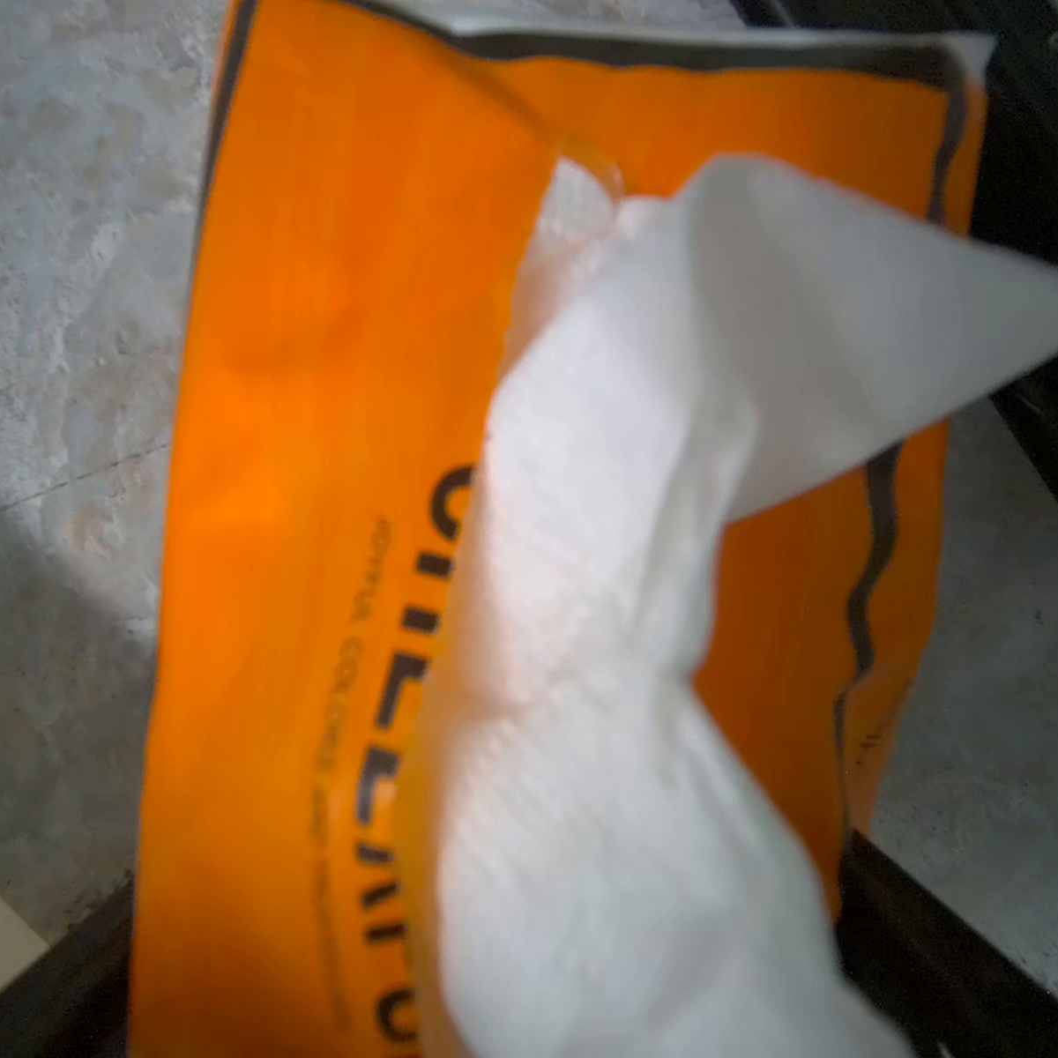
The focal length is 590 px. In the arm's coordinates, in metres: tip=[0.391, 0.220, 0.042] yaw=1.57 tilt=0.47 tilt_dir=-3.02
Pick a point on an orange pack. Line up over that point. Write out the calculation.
Orange pack: pixel (396, 130)
Spot straight below the gripper: (523, 760)
Error right in the picture ≈ -0.009 m
Error up in the picture ≈ 0.086 m
Picture right, in the arm's axes = (cos(yaw), sin(yaw)) = (cos(1.57), sin(1.57)) = (0.001, 1.000)
Picture up, in the arm's axes = (-sin(yaw), cos(yaw)) = (-1.000, 0.001)
Move = error right * picture right + error up * picture up = -0.009 * (0.001, 1.000) + 0.086 * (-1.000, 0.001) = (-0.086, -0.009) m
Target = tip + move = (0.391, 0.220) + (-0.086, -0.009) = (0.305, 0.211) m
Distance to move = sqrt((-0.086)^2 + (-0.009)^2) = 0.086 m
Lined up before the move (within 0.02 m)? 0.086 >= 0.02, so no
